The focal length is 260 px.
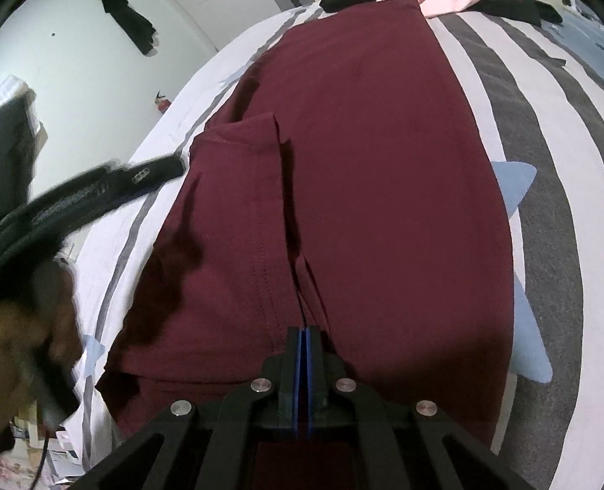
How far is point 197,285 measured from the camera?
0.163m

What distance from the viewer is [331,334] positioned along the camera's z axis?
0.380 feet

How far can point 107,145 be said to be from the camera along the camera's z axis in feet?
4.388

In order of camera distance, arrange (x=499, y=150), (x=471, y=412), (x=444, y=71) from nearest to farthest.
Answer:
1. (x=471, y=412)
2. (x=499, y=150)
3. (x=444, y=71)

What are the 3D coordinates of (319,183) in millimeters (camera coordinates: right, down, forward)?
(11, -39, 161)

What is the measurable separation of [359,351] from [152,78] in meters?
2.345

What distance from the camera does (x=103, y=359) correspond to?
20.9 cm

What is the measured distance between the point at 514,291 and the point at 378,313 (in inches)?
2.76

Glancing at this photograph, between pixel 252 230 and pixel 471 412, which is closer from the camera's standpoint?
pixel 471 412

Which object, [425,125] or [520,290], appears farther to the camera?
[425,125]

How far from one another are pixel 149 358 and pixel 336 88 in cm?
27.6

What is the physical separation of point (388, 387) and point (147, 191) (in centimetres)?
16.6

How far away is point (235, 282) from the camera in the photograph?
148 millimetres

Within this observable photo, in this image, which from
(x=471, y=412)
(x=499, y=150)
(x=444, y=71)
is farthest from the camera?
(x=444, y=71)

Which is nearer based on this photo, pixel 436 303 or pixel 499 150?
pixel 436 303

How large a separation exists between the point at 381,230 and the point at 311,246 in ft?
0.127

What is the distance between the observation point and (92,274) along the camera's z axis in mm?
326

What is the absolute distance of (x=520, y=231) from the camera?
10.0 centimetres

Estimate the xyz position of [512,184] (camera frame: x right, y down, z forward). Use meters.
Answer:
(0.124, -0.039, 0.112)

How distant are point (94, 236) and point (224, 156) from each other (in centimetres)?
41.5

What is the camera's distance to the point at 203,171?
20.6cm

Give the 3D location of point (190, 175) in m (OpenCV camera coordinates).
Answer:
(-0.099, -0.064, 0.213)

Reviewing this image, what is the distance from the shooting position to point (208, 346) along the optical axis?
13.9cm
